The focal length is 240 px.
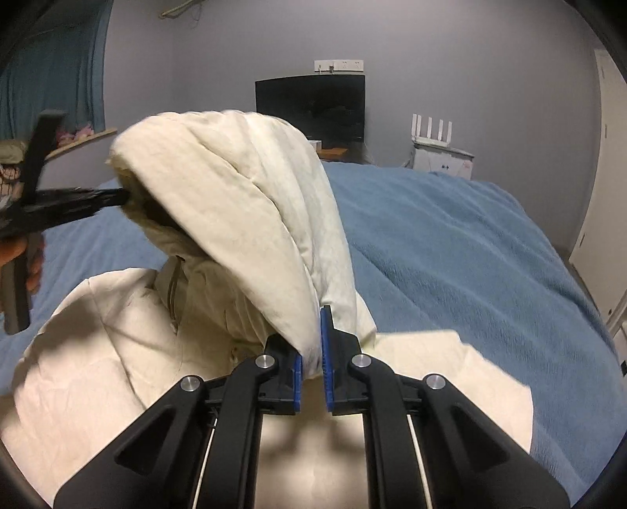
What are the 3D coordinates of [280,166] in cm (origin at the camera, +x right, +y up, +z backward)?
(-1.6, 4.3, -11.0)

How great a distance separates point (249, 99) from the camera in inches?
59.11

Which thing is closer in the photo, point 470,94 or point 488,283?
point 488,283

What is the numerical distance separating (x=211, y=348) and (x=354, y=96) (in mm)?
1530

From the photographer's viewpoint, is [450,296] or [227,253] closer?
[227,253]

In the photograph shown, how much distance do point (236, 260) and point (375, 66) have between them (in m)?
1.69

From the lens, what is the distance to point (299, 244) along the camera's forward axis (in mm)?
107

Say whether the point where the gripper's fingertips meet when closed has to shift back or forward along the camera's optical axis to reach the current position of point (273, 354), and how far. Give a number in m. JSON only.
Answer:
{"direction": "back", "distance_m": 0.048}

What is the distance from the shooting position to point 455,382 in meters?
0.15

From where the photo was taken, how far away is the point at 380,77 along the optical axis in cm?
118.9

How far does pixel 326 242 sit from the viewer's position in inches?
5.04

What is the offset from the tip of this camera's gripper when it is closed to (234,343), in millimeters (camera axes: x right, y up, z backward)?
(-66, -35, -53)

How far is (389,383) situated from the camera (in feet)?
0.20

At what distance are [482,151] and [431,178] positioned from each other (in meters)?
1.07

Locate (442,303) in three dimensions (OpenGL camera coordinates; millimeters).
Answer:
(145, -54, -240)

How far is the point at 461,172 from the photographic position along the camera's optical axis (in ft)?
4.00

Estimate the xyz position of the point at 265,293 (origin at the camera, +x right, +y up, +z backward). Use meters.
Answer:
(-0.017, -0.013, -0.083)

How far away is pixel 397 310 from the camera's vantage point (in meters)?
0.24

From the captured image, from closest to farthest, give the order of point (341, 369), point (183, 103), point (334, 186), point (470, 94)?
point (341, 369), point (334, 186), point (470, 94), point (183, 103)

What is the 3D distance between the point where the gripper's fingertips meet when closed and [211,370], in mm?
114

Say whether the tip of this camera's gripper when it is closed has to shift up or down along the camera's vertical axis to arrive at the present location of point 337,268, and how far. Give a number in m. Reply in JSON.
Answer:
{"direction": "up", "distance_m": 0.030}

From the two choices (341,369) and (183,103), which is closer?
(341,369)

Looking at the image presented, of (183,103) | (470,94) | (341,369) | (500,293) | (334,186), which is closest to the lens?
(341,369)

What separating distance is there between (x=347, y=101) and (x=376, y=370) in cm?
156.3

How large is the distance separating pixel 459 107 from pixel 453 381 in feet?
5.39

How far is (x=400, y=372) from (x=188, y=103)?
235.3cm

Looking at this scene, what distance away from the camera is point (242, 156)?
9.8cm
